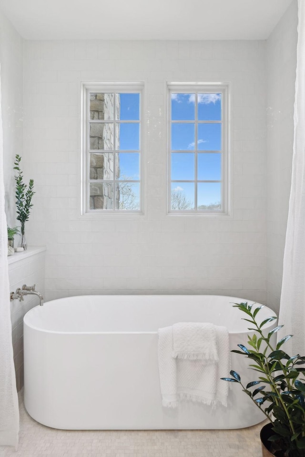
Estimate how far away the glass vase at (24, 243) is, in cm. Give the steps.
Opposite edges: (22, 234), (24, 250)
Physical size: about 14.0 cm
Apparent size = sqrt((24 - 22)^2 + (250 - 234)^2) = 16 px
Focal length: about 330 px
Distance = focal length * physical size / apparent size = 330 * 14.0 / 16 = 288.8 cm
